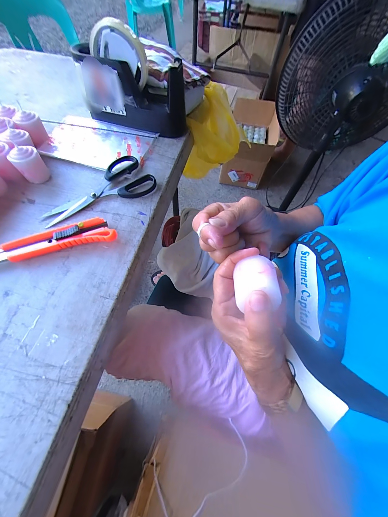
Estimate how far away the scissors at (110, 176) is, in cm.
31.0
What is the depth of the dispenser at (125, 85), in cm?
34.7
